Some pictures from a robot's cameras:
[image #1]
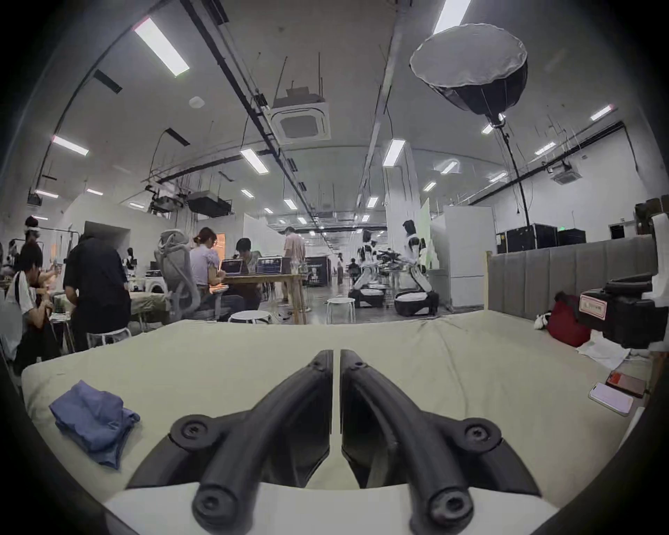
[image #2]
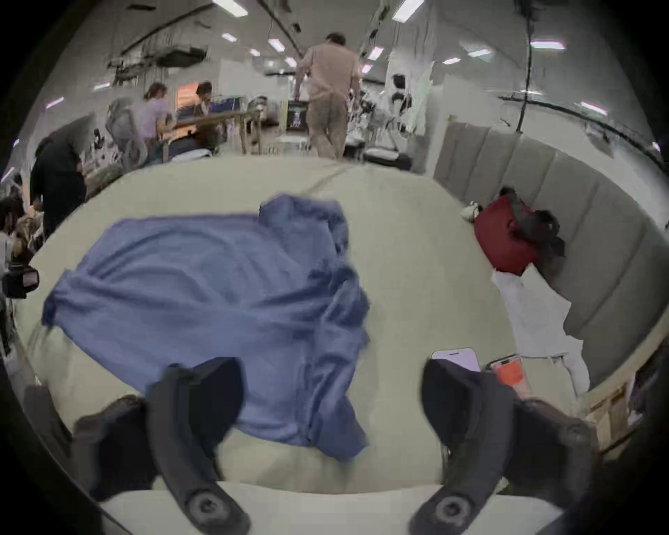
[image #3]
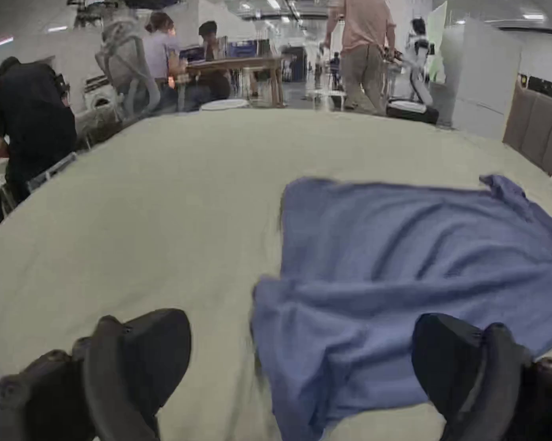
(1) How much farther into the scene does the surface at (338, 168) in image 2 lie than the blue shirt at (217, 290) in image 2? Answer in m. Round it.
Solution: 0.5
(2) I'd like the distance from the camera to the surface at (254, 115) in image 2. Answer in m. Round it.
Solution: 1.5
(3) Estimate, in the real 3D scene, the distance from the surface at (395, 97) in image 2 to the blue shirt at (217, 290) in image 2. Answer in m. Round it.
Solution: 3.0
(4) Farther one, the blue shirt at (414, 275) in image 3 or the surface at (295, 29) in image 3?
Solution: surface at (295, 29) in image 3
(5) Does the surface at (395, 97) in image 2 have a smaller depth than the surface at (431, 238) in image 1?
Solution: yes
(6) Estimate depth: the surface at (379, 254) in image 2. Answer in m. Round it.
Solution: 0.3
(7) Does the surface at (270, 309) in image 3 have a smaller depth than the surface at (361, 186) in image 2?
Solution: yes
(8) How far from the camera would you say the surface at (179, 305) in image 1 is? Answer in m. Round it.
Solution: 1.3
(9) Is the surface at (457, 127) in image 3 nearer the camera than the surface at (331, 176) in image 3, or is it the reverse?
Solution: surface at (331, 176) in image 3
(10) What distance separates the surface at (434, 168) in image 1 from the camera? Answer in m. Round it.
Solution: 6.1
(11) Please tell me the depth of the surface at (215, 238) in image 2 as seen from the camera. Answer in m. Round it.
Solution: 0.3
